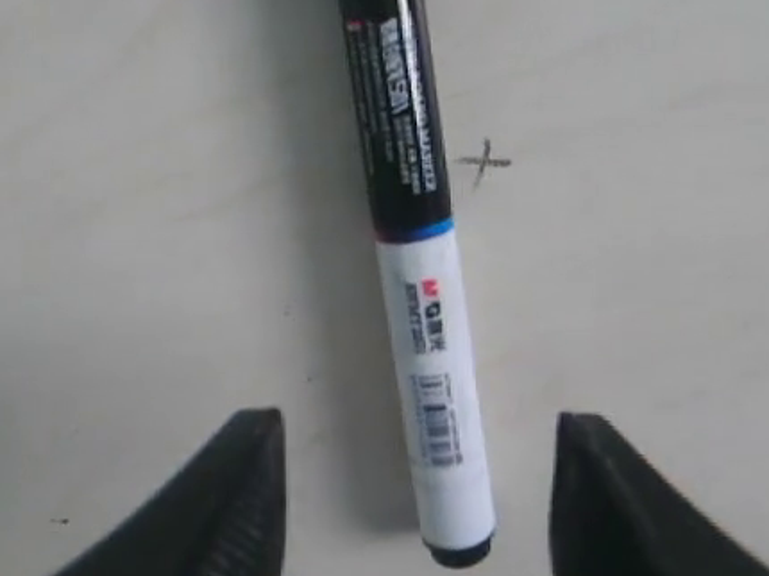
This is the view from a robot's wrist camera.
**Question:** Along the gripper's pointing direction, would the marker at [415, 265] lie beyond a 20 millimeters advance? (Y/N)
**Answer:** Y.

